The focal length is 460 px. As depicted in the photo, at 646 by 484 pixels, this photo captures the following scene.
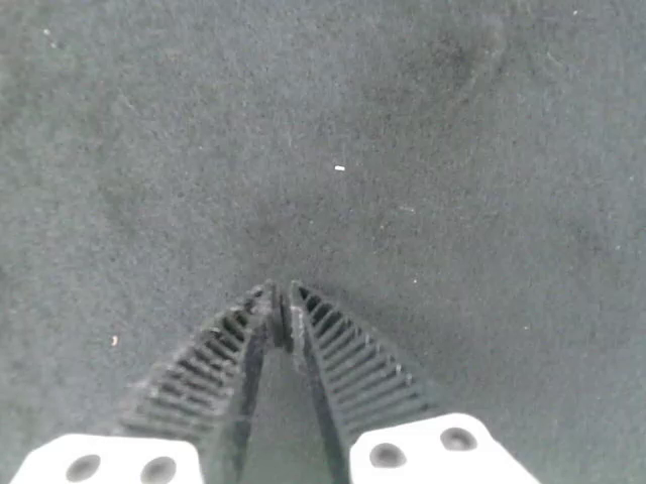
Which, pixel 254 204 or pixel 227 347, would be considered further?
pixel 254 204

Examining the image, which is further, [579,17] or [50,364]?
[579,17]

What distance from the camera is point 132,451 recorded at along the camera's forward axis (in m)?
0.072

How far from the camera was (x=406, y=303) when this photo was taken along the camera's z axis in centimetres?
13.9

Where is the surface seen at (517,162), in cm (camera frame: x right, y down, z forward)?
(6.2, -2.3, 14.2)

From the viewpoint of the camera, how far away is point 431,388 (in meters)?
0.088

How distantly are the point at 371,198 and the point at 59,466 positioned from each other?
0.317 feet

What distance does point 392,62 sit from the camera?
0.131 metres

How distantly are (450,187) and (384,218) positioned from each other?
23 millimetres

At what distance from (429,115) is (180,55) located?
7.1 cm

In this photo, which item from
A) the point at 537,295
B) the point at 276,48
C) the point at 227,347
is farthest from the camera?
the point at 537,295

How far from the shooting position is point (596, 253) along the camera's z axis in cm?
15.1

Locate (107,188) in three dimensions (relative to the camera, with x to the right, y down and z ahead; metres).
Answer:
(-0.055, -0.012, 0.120)

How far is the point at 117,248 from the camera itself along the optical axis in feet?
0.398

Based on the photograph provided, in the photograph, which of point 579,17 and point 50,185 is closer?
point 50,185

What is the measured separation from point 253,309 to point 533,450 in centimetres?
11.1

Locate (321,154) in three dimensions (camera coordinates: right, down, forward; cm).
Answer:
(0.1, -2.3, 13.0)

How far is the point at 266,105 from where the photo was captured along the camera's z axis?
0.412ft

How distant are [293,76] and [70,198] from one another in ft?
0.219

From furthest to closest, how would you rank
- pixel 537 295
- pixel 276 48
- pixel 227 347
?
1. pixel 537 295
2. pixel 276 48
3. pixel 227 347

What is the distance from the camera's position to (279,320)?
12.6 cm

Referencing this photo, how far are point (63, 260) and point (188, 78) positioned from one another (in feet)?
0.189

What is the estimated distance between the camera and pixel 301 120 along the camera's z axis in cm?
12.8
